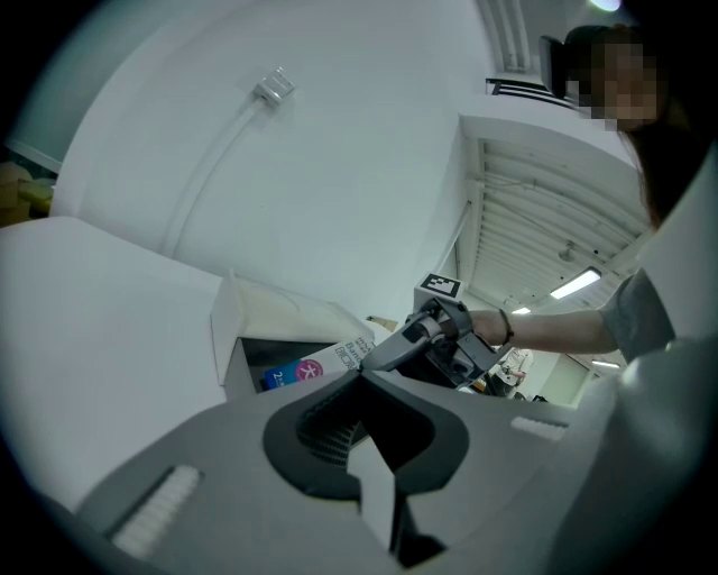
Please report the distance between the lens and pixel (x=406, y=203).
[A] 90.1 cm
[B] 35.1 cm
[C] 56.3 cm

[A]

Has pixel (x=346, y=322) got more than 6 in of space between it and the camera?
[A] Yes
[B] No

[A]

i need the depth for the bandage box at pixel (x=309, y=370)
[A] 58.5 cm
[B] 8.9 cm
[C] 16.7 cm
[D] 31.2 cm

[C]

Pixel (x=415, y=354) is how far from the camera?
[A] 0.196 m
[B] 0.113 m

[A]

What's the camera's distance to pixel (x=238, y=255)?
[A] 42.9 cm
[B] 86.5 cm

[A]

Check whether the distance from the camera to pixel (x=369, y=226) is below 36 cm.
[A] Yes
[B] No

[B]

